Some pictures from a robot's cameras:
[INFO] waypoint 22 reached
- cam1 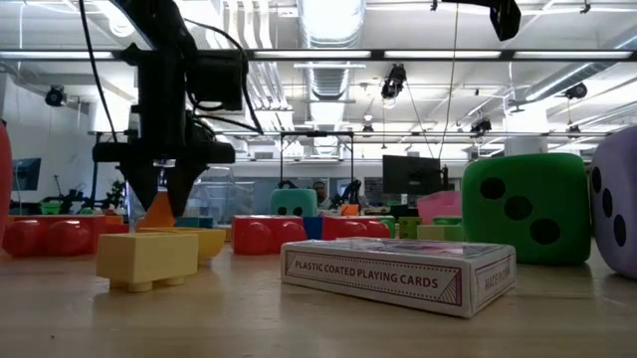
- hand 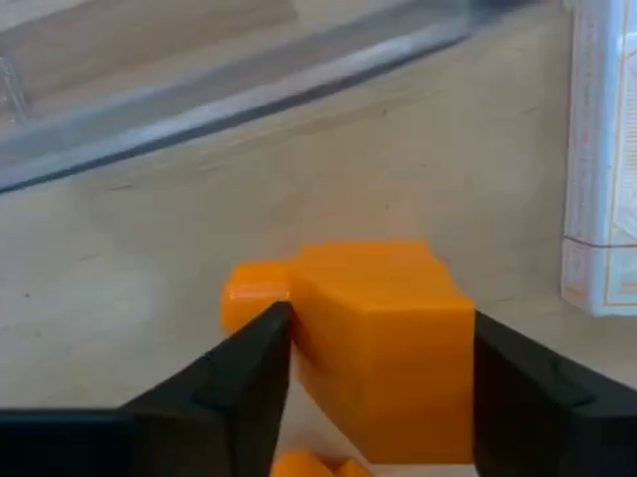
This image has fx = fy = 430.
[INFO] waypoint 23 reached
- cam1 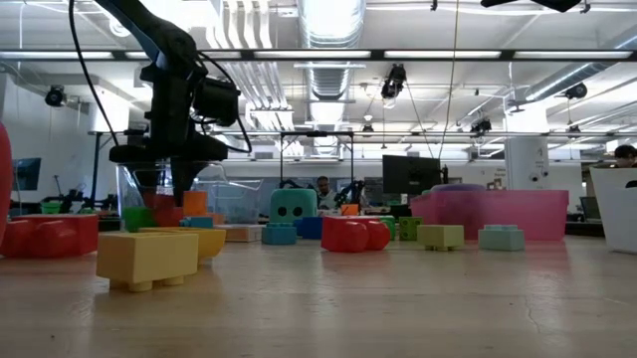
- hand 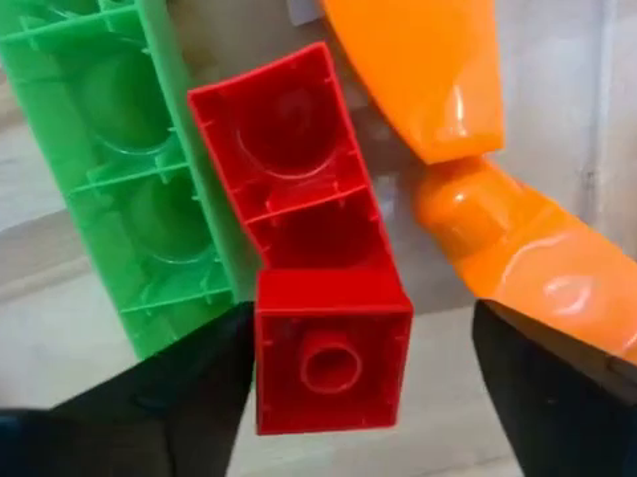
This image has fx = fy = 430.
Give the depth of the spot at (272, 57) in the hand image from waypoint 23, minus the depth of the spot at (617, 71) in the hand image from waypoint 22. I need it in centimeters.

2.5

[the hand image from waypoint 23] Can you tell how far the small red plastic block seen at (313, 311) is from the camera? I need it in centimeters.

8.2

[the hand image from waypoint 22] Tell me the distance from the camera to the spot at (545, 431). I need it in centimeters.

6.1

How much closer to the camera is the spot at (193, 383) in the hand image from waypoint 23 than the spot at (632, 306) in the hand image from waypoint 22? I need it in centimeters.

4.3

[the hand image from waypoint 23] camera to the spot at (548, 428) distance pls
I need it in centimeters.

7.5

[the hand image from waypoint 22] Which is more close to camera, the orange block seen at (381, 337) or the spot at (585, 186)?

orange block seen at (381, 337)

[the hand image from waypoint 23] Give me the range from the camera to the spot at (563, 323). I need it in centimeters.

9.5

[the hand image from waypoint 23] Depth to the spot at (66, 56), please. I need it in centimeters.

10.5

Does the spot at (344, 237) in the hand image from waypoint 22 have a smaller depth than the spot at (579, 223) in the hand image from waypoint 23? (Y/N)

N.

